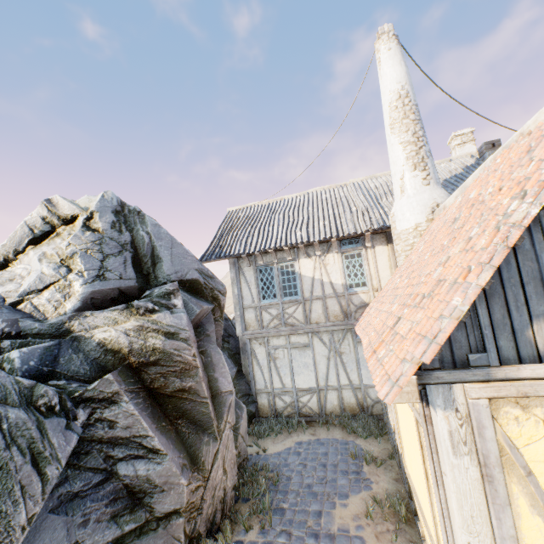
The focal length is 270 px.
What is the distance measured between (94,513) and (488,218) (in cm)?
623

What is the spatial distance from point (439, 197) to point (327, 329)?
198 inches

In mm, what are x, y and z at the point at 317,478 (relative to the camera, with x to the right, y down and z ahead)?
(1014, 4594, 6062)

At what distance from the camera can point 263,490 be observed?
5.80m

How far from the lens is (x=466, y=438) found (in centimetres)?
247

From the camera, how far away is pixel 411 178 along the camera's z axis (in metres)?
7.75

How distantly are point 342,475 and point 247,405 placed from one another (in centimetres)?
391

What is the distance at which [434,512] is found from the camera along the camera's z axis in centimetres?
311

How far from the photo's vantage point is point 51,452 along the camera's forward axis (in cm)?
335

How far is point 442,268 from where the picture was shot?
3393 mm

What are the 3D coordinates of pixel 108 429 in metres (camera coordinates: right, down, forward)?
(-2.47, 2.38, 4.11)

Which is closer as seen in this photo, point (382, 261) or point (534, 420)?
point (534, 420)

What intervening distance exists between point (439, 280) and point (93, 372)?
5.40 metres

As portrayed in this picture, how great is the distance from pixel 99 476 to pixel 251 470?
363 cm

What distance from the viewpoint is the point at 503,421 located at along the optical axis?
2.41 metres

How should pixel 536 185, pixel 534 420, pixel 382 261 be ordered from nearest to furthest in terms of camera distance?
pixel 536 185 < pixel 534 420 < pixel 382 261

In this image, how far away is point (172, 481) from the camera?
4.21 metres

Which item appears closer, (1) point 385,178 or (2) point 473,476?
(2) point 473,476

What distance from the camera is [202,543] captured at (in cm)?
446

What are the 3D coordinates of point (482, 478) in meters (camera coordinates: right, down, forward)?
(1.87, 1.83, 2.41)

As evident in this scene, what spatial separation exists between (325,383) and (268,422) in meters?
2.26

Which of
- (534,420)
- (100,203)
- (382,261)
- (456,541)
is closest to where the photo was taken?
(534,420)

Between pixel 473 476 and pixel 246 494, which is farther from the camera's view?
pixel 246 494
